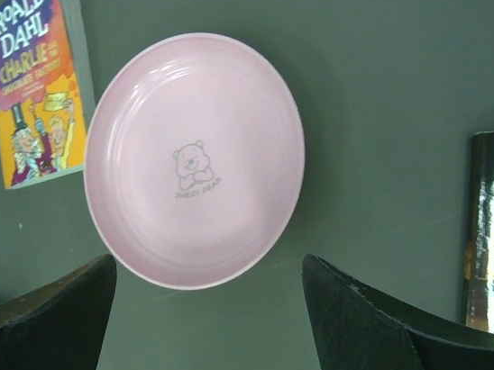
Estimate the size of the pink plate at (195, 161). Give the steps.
Physical size ~ 19.5 cm
Opposite edges: (175, 287), (213, 35)
Size in the image = sqrt((213 - 175)**2 + (287 - 35)**2) = 255 px
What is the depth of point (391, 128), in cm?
25.0
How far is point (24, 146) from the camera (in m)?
0.37
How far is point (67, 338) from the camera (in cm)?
9.8
